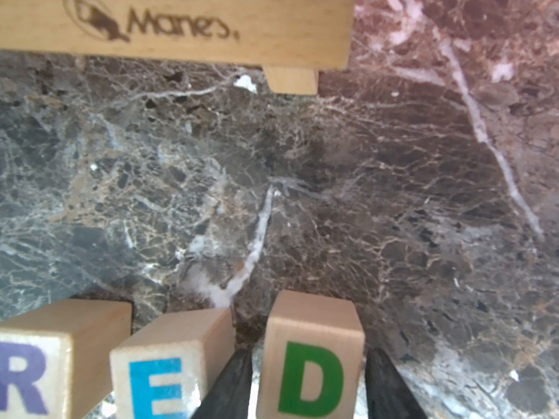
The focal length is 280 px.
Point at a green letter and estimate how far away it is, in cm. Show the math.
Pixel: (300, 353)
Opposite edges: (282, 377), (342, 385)
Apparent size = √((342 − 282)² + (385 − 377)²) = 61 px
Physical size ≈ 1.8 cm
Depth = focal length × physical size ÷ apparent size = 280 × 1.8 ÷ 61 = 8.3 cm
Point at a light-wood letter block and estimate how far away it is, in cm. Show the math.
Pixel: (314, 330)
Opposite edges: (264, 354), (360, 369)
Apparent size = √((360 − 264)² + (369 − 354)²) = 97 px
Physical size ≈ 2.9 cm
Depth = focal length × physical size ÷ apparent size = 280 × 2.9 ÷ 97 = 8.4 cm
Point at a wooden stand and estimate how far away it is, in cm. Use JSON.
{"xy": [252, 3], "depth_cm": 5.7}
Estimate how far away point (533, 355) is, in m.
0.110
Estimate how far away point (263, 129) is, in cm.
11.4
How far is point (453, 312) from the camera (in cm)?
11.1
